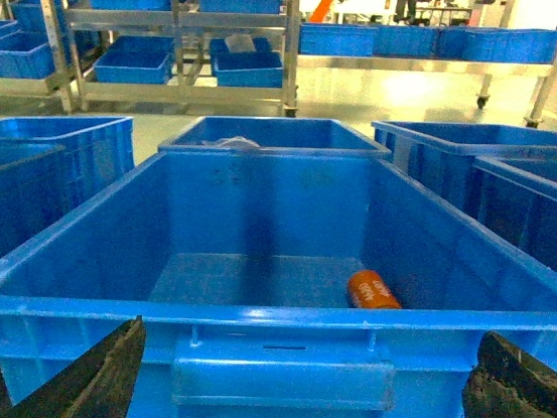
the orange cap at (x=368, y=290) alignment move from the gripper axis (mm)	right 110 / down 205
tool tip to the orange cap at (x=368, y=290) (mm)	369
